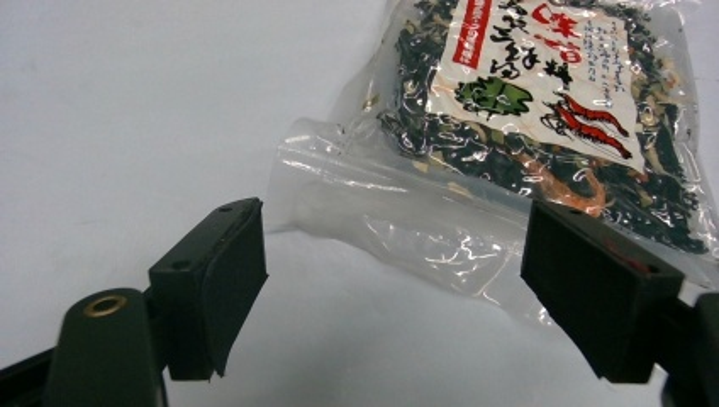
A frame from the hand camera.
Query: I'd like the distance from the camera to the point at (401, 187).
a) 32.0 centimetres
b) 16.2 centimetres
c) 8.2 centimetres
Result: b
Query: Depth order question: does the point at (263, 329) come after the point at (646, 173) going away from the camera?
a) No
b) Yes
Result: a
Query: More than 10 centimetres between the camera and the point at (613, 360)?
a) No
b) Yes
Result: a
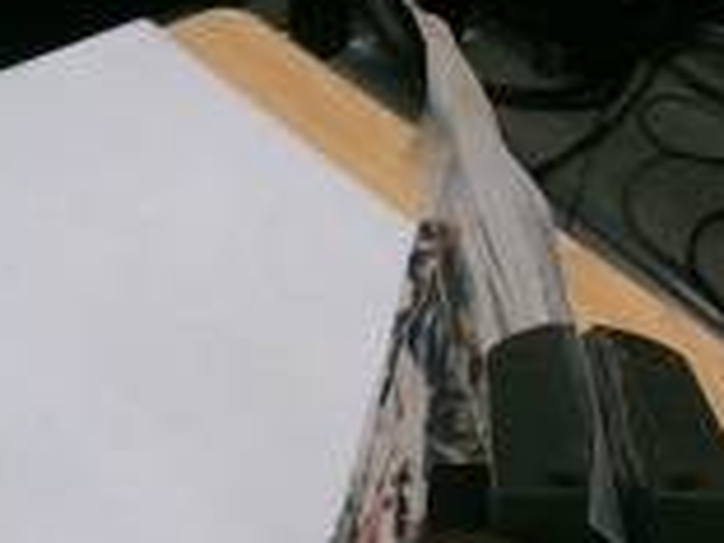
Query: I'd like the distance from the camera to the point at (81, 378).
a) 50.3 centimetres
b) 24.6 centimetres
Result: a
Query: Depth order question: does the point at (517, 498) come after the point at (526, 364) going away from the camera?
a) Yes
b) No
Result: b
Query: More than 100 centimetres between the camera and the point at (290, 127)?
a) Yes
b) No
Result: b
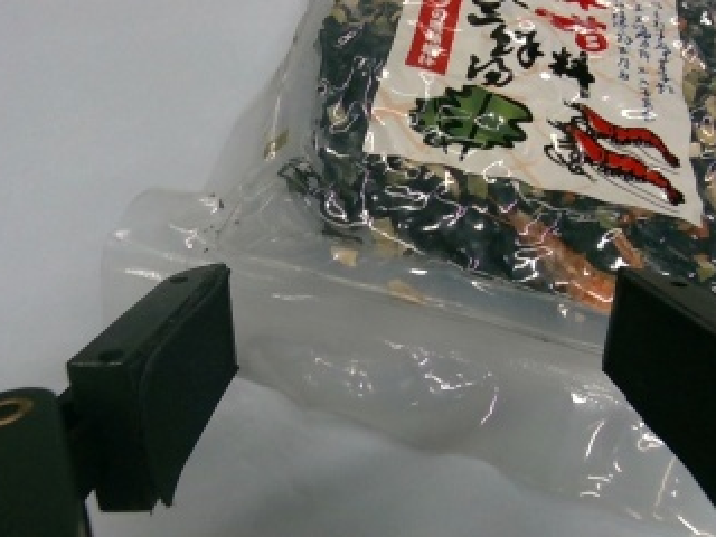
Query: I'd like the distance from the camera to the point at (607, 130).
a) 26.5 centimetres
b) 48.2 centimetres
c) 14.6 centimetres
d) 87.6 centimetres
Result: c
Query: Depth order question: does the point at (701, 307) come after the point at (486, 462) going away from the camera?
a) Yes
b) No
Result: b
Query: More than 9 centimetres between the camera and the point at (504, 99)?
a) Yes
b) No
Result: a
